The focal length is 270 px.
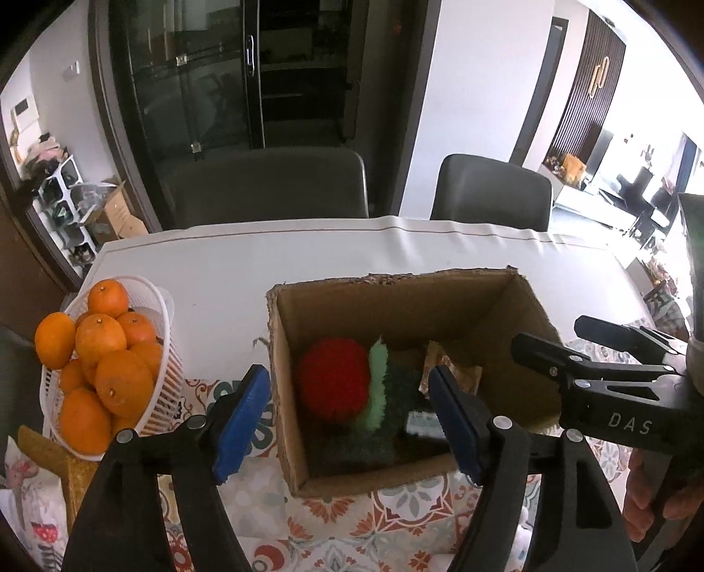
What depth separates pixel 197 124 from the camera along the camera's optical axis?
99.3 centimetres

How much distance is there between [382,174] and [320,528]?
1.678m

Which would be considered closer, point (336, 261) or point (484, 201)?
point (336, 261)

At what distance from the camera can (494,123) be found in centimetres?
103.2

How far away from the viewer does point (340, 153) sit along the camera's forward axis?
1.432 ft

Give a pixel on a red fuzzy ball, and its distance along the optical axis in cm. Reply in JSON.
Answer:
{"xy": [332, 381], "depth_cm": 22.1}

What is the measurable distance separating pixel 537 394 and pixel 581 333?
0.271 feet

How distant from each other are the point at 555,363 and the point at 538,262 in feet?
1.649

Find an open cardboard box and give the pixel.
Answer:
[286,374]

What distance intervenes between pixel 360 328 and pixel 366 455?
0.423 feet

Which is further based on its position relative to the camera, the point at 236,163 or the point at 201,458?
the point at 236,163

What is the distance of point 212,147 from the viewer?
1.122 metres

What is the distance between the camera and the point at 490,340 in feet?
0.947

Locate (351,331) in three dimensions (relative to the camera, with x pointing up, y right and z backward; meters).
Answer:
(-0.032, 0.003, -0.265)

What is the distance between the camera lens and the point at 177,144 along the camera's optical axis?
1.053m

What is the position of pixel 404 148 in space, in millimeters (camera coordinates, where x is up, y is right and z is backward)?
(743, 274, -1163)

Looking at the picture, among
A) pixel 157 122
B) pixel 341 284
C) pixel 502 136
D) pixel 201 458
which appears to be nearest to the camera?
pixel 201 458

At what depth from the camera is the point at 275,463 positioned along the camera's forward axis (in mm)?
252

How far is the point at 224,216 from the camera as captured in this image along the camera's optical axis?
465 mm
